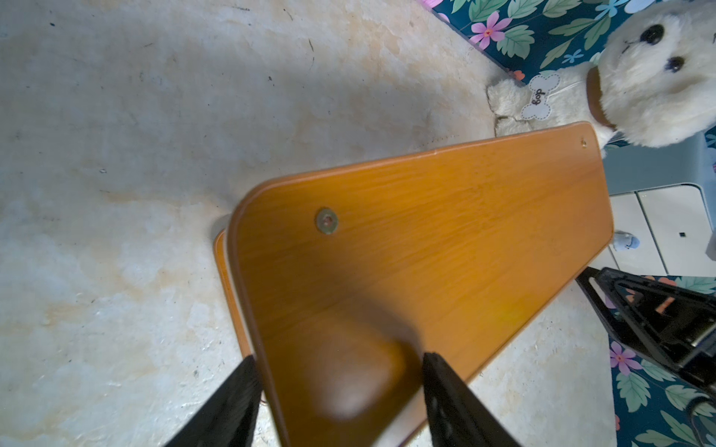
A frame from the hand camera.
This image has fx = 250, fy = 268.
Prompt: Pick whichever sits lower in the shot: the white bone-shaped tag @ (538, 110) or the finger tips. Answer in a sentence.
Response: The finger tips are lower in the shot.

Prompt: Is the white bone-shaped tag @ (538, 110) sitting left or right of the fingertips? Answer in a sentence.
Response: To reach the white bone-shaped tag @ (538, 110), the hand has to go right.

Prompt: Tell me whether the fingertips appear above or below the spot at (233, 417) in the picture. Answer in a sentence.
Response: In the picture, the fingertips are above the spot at (233, 417).

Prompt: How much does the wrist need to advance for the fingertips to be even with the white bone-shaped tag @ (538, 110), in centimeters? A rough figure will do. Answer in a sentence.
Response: Depth-wise, along the approach, the white bone-shaped tag @ (538, 110) lies in front of the fingers by 32 cm.

